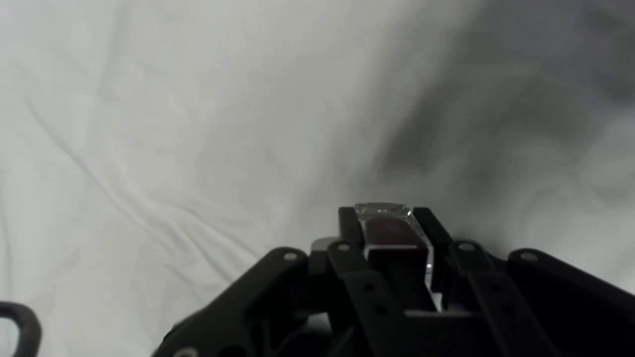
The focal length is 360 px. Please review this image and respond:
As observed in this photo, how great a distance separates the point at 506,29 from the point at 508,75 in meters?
0.024

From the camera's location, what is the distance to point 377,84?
8.66 inches

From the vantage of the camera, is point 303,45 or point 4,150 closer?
point 303,45

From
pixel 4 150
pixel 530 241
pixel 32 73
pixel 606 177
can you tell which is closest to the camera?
pixel 606 177

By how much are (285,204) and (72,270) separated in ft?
0.702

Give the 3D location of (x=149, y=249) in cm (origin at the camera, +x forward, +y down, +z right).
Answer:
(29.9, 5.6, -13.9)

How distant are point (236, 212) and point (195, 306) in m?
0.103

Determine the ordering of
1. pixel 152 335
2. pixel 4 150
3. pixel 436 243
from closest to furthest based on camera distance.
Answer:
pixel 436 243
pixel 4 150
pixel 152 335

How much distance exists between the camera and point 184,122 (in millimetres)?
252

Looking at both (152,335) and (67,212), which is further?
(152,335)

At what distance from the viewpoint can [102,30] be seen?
23.8cm

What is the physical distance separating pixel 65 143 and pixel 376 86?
0.776 feet

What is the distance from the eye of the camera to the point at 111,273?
0.316 metres

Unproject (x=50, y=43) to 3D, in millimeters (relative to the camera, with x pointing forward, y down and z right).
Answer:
(249, -94, -183)

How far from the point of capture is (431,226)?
5.83 inches

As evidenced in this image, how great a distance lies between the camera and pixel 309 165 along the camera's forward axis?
0.247 meters

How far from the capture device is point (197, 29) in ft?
0.746

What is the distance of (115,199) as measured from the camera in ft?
0.943

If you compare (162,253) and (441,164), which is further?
(162,253)

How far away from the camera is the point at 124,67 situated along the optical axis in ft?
0.805

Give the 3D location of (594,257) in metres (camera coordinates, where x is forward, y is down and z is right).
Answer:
(0.234, 0.049, 0.177)

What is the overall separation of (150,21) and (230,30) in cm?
5.4

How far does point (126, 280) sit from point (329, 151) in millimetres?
216
